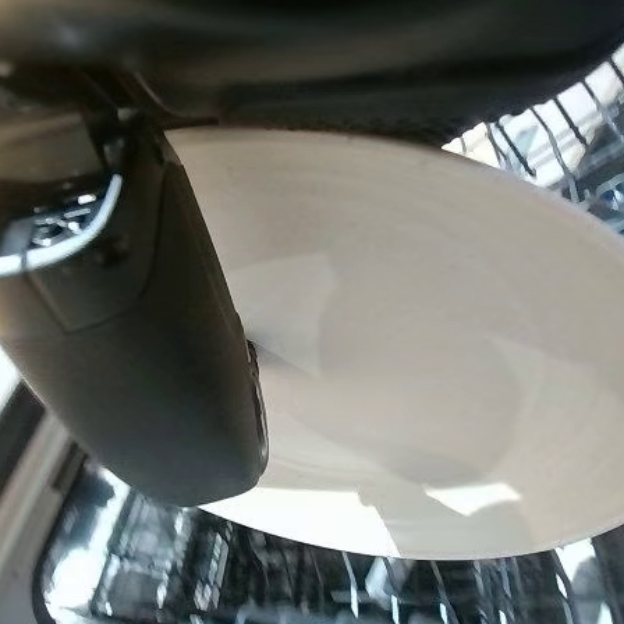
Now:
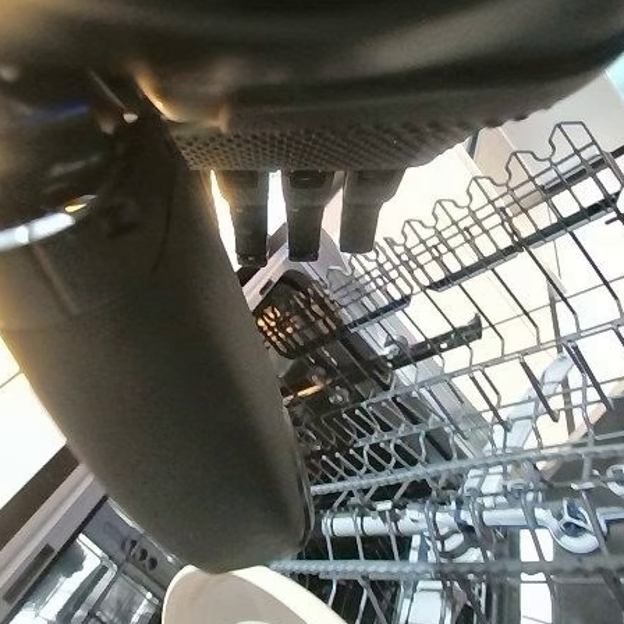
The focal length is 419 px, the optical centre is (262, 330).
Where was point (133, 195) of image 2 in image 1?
on the gripper
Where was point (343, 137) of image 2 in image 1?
on the gripper
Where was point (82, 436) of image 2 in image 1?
on the gripper
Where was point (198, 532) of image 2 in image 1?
on the gripper
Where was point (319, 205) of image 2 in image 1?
moved
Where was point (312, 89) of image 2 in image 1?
on the gripper
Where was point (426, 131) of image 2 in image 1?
on the gripper
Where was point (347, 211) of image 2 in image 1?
moved
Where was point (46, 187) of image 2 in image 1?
on the gripper
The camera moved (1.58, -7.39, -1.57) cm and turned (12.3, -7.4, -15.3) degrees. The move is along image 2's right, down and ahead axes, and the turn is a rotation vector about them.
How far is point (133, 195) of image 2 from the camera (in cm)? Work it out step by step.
Match in image 1: it moves with the camera, so can't triangulate
Depth by eye ≈ 5.0 cm
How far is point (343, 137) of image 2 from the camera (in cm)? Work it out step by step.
Match in image 1: it moves with the camera, so can't triangulate
Depth by eye ≈ 7.0 cm
